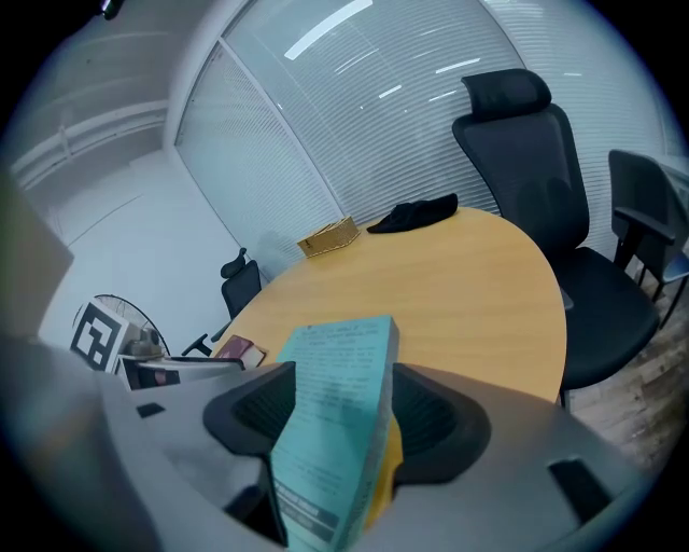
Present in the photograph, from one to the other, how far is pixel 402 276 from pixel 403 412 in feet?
0.793

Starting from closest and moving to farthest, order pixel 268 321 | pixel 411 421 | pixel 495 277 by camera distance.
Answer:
pixel 411 421, pixel 495 277, pixel 268 321

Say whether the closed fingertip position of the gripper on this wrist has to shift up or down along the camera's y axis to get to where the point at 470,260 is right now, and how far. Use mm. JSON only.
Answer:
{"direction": "up", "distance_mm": 84}

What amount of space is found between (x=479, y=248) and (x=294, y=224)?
96.9 cm

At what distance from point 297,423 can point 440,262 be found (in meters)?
0.306

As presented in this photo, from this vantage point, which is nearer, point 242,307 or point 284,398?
point 284,398

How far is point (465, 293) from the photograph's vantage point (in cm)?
18.7

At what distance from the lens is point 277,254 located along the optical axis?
3.938 feet

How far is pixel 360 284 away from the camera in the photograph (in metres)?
0.345

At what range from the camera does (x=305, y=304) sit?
39.7 cm

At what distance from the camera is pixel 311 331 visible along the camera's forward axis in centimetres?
23.4

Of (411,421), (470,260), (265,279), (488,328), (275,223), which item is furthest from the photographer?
(265,279)

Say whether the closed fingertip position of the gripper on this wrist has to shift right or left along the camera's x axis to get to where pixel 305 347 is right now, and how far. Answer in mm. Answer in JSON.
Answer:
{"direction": "left", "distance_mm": 49}

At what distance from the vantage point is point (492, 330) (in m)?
0.132

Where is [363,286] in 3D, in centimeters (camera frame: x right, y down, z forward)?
(3.7, 1.4, 33.3)

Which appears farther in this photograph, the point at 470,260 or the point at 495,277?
the point at 470,260

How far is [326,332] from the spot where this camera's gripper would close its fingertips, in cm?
11.2

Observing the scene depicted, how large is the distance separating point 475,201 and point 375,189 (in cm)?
44.6

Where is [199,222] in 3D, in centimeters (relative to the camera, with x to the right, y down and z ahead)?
(-122.6, -47.8, 105.6)

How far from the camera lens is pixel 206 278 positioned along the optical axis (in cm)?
109.5

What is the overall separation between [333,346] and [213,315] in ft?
4.679

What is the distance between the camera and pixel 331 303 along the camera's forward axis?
0.340m

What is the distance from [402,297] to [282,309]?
338mm

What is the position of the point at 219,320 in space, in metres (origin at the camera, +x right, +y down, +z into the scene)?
(-1.050, 0.342, 1.132)

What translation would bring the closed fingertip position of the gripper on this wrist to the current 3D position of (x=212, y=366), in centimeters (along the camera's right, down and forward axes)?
(-12.0, 3.0, 1.3)

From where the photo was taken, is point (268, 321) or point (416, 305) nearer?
point (416, 305)

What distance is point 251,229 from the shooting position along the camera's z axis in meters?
1.123
